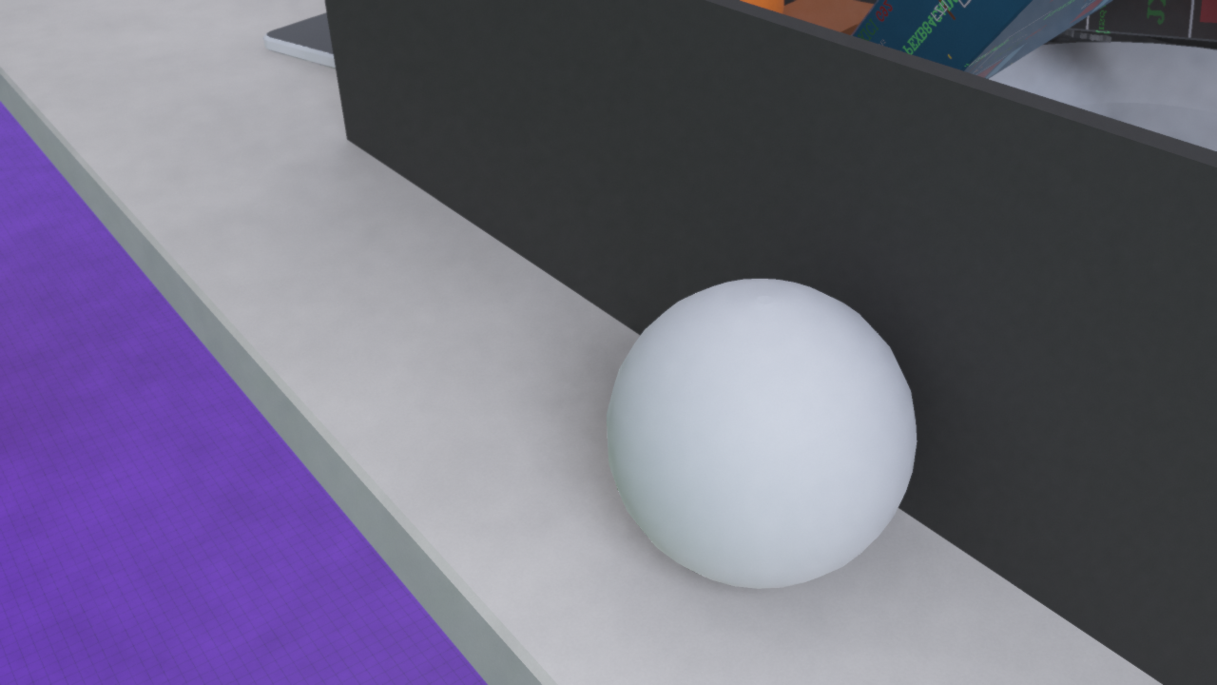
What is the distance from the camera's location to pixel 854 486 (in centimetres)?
25.4

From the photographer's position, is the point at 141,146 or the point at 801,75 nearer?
the point at 801,75

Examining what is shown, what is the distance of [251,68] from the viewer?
0.639 m

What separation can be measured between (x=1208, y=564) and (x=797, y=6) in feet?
1.258

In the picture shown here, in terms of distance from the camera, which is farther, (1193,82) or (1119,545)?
(1193,82)

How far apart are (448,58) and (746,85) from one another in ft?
0.549

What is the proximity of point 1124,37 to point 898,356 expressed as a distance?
1.393 ft

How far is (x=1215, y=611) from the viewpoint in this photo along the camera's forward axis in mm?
245

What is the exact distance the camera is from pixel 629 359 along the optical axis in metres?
0.276

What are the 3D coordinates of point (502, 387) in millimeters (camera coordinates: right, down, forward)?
(-34, 14, 371)

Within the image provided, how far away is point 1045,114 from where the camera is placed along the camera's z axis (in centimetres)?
23.7

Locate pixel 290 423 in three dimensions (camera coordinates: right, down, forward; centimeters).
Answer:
(-10.4, 2.7, 38.2)

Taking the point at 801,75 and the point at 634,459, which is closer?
the point at 634,459

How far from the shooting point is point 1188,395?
232mm

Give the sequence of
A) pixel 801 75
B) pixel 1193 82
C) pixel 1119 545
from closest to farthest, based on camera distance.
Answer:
pixel 1119 545, pixel 801 75, pixel 1193 82

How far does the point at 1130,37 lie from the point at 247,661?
919mm

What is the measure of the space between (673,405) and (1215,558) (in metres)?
0.116

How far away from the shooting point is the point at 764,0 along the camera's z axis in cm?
49.5

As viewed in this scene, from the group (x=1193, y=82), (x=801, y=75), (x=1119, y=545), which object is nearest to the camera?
(x=1119, y=545)

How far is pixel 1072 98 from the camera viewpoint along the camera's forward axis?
21.29 inches

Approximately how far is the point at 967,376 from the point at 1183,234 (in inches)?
2.70

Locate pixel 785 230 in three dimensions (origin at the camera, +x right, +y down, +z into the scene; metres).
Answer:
(0.048, -0.030, 0.315)

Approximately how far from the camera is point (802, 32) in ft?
0.932
